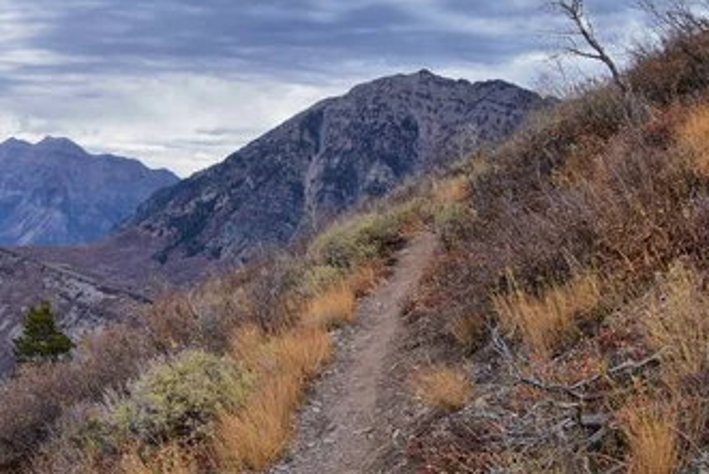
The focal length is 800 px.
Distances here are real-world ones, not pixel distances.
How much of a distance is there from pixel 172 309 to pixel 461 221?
5169 mm

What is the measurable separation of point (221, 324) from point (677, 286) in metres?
7.30

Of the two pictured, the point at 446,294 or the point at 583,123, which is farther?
the point at 583,123

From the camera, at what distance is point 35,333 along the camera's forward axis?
32.6 meters

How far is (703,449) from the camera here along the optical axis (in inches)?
188

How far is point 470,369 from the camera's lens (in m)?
7.60

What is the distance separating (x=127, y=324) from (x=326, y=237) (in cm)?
469

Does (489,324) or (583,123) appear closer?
(489,324)

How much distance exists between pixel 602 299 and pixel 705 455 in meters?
2.39

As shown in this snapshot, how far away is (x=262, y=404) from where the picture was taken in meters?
8.03

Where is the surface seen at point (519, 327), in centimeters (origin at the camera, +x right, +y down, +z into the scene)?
(146, 82, 733)

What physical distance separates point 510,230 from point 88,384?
6144mm

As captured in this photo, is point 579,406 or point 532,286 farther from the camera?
point 532,286

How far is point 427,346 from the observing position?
8.96 metres

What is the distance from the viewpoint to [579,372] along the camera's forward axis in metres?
6.08

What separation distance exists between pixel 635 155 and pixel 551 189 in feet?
7.29

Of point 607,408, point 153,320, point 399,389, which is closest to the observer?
point 607,408

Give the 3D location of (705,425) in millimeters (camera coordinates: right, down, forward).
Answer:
(2066, 1128, 4920)

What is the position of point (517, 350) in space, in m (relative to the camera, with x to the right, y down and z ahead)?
(1.44, 1.03, 7.31)

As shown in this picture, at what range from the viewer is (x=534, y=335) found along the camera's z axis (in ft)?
22.9

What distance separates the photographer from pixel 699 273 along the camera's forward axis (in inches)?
256

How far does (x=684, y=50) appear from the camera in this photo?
14.3 meters

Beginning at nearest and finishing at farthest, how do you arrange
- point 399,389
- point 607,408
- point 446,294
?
1. point 607,408
2. point 399,389
3. point 446,294
